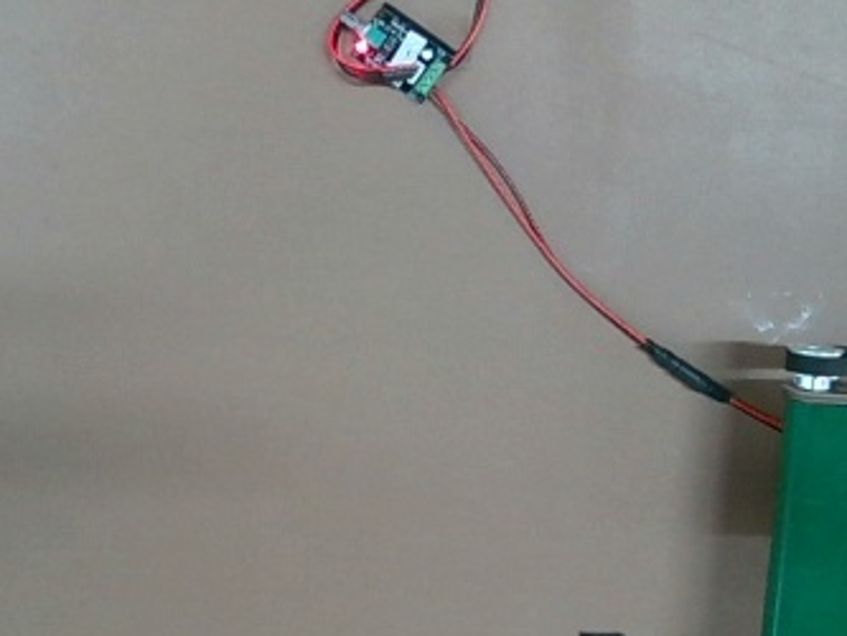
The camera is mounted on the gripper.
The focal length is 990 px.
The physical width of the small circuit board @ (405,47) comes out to 3.3 cm.
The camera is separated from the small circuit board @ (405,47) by 54.4 cm.
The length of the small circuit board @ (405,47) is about 5.0 cm.
